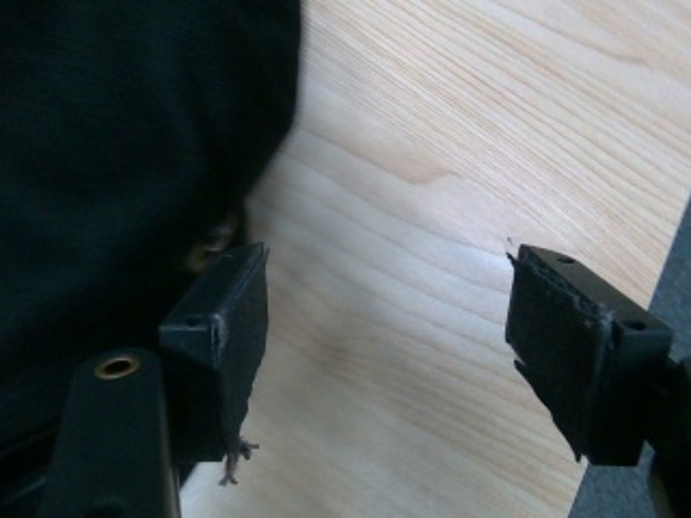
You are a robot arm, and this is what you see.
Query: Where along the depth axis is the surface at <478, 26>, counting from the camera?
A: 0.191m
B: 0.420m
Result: A
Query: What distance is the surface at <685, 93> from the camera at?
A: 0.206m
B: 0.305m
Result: A
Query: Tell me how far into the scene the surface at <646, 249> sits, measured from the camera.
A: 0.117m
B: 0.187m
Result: B
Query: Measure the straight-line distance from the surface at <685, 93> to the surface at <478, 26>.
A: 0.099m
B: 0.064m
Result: A
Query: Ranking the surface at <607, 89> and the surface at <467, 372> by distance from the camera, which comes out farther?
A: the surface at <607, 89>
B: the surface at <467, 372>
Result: A
